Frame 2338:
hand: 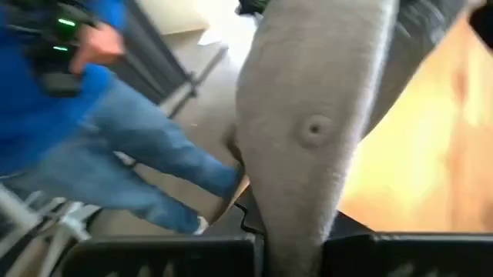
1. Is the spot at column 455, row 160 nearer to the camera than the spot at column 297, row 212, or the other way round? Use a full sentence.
Of the spot at column 297, row 212 and the spot at column 455, row 160, the one in front from the camera's view is the spot at column 297, row 212.
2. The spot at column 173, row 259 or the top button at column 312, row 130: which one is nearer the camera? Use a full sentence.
When the spot at column 173, row 259 and the top button at column 312, row 130 are compared by distance to the camera, the closer is the spot at column 173, row 259.
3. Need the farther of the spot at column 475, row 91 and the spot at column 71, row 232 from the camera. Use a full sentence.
As for the spot at column 475, row 91 and the spot at column 71, row 232, the farther away is the spot at column 71, row 232.
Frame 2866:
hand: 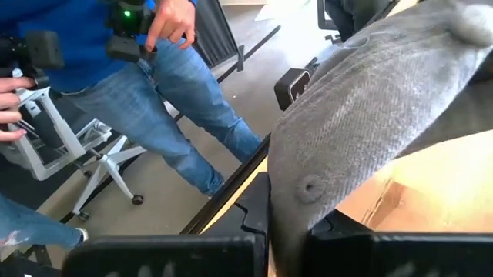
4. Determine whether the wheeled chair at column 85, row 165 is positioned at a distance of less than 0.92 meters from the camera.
no
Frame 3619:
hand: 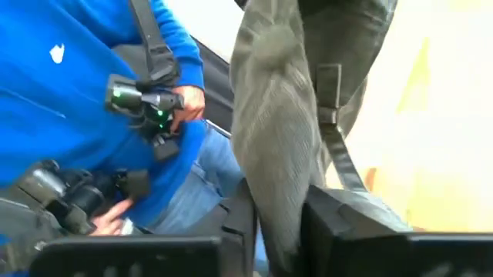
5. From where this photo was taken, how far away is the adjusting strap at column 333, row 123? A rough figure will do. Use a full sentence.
The adjusting strap at column 333, row 123 has a depth from the camera of 0.17 meters.
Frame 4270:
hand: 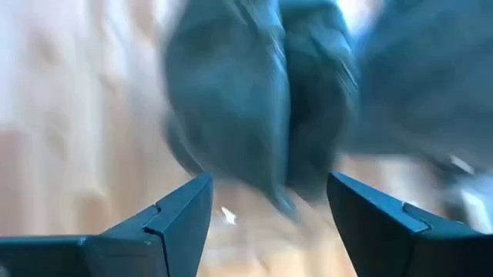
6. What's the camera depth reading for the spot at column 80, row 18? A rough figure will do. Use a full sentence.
Measured from the camera, the spot at column 80, row 18 is 0.32 meters away.
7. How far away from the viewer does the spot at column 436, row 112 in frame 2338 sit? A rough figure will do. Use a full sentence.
The photo places the spot at column 436, row 112 in frame 2338 at a depth of 0.30 meters.
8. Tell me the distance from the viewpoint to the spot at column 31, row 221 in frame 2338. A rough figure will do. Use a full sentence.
The range from the camera to the spot at column 31, row 221 in frame 2338 is 1.11 meters.
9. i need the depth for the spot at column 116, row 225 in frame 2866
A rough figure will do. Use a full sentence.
The range from the camera to the spot at column 116, row 225 in frame 2866 is 1.45 meters.
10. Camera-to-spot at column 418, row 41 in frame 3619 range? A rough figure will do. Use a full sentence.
Looking through the camera, the spot at column 418, row 41 in frame 3619 is about 0.32 meters away.
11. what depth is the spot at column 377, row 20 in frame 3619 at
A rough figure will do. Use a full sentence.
The photo places the spot at column 377, row 20 in frame 3619 at a depth of 0.14 meters.
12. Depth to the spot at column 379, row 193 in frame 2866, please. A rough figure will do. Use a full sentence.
The camera's distance to the spot at column 379, row 193 in frame 2866 comes out to 0.24 meters.
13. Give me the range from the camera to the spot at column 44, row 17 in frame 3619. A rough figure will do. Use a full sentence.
The camera sees the spot at column 44, row 17 in frame 3619 at a depth of 0.46 meters.
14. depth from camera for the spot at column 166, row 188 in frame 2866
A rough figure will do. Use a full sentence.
The camera's distance to the spot at column 166, row 188 in frame 2866 comes out to 1.52 meters.
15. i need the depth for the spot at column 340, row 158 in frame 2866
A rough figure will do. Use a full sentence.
From where the picture was taken, the spot at column 340, row 158 in frame 2866 is about 0.07 meters away.
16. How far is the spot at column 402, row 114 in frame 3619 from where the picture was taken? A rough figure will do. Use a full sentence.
The depth of the spot at column 402, row 114 in frame 3619 is 0.29 meters.
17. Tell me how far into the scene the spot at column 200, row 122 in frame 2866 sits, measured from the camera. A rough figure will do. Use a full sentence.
The camera sees the spot at column 200, row 122 in frame 2866 at a depth of 0.94 meters.
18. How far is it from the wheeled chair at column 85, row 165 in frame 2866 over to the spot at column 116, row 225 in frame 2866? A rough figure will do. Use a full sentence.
The estimated distance from the spot at column 116, row 225 in frame 2866 to the wheeled chair at column 85, row 165 in frame 2866 is 0.71 meters.
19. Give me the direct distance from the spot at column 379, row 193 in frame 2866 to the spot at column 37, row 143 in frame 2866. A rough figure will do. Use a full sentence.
Taking depth into account, the spot at column 379, row 193 in frame 2866 and the spot at column 37, row 143 in frame 2866 are 1.73 meters apart.
